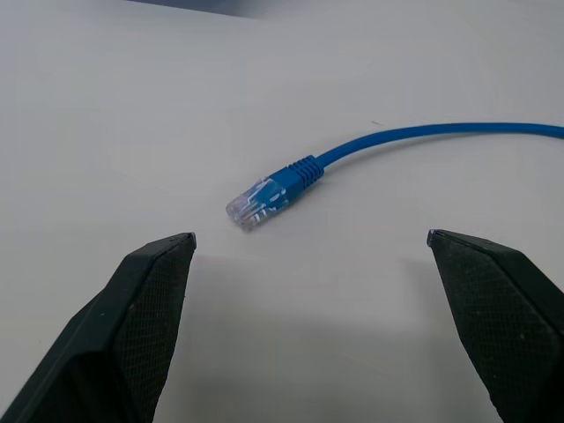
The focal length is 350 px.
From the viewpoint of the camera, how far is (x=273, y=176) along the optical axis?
0.440 ft

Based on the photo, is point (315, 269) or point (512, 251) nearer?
point (512, 251)

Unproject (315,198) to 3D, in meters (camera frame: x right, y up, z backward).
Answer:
(0.016, 0.005, -0.143)

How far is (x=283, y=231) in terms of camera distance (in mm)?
133

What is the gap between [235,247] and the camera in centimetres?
12.7

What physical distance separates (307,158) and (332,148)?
0.02m

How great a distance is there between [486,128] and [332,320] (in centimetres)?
12.7

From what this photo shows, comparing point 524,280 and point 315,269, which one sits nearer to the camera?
point 524,280

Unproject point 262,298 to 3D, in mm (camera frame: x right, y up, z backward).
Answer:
(-5, -28, -114)

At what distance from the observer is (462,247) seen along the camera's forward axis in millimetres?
86

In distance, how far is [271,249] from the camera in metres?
0.13

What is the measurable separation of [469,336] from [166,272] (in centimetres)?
7.2

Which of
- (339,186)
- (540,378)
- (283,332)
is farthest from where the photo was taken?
(339,186)

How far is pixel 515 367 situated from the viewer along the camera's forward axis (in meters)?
0.07

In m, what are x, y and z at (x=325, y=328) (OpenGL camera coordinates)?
(0.015, -0.037, -0.110)

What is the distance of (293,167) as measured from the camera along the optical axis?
137 mm

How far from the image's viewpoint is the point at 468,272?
0.08 m

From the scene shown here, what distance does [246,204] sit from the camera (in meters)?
0.13

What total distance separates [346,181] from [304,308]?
6.1 centimetres

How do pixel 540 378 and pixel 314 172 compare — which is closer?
pixel 540 378

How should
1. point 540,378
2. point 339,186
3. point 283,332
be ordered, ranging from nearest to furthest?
point 540,378, point 283,332, point 339,186
